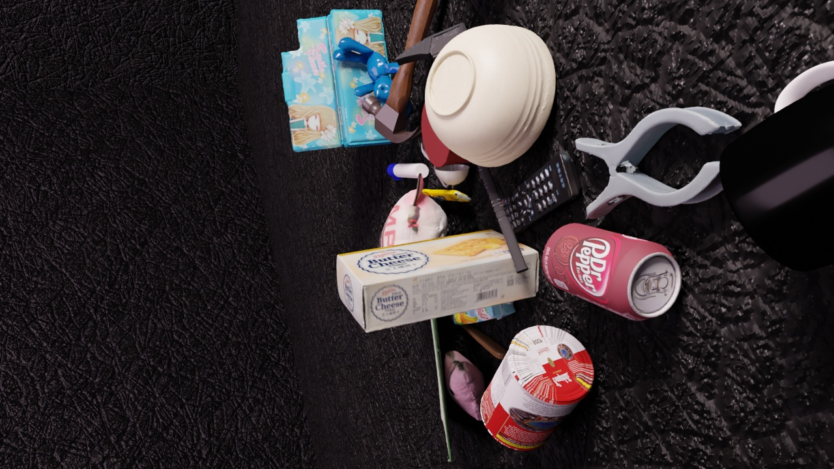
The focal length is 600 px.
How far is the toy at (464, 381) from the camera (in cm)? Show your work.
Opposite edges: (447, 351), (480, 420)
Real span parallel to the image plane ≈ 10.7 cm
Span in the image = √((480 - 447)² + (420 - 351)²) = 76 px
Distance = focal length × real span / span in the image = 600 × 10.7 / 76 = 84.5 cm
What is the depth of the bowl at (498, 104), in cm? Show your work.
Opposite edges: (490, 24), (490, 167)
Real span parallel to the image plane ≈ 14.8 cm
Span in the image = 167 - 24 = 143 px
Distance = focal length × real span / span in the image = 600 × 14.8 / 143 = 62.1 cm
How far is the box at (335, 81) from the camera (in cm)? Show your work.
Opposite edges: (335, 9), (335, 147)
Real span parallel to the image plane ≈ 23.5 cm
Span in the image = 147 - 9 = 138 px
Distance = focal length × real span / span in the image = 600 × 23.5 / 138 = 102.2 cm
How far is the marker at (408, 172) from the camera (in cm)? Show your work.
Opposite edges: (387, 172), (429, 171)
Real span parallel to the image plane ≈ 6.9 cm
Span in the image = √((429 - 387)² + (172 - 171)²) = 42 px
Distance = focal length × real span / span in the image = 600 × 6.9 / 42 = 98.6 cm
